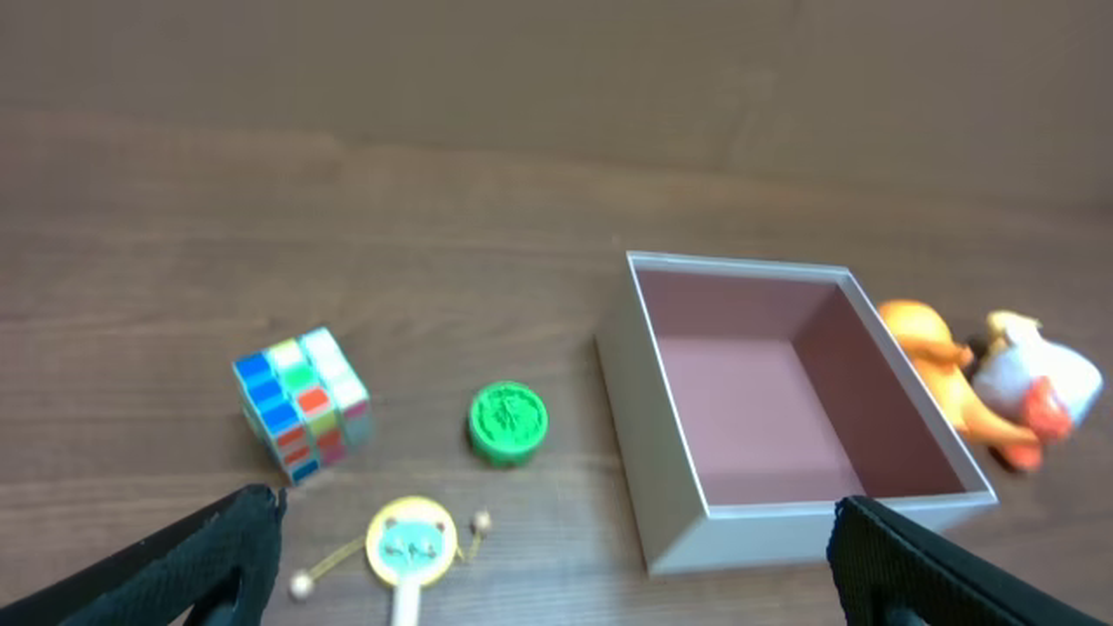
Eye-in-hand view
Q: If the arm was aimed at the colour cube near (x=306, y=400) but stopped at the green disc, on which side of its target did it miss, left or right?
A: Right.
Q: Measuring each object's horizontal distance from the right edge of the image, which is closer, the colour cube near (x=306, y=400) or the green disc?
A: The green disc.
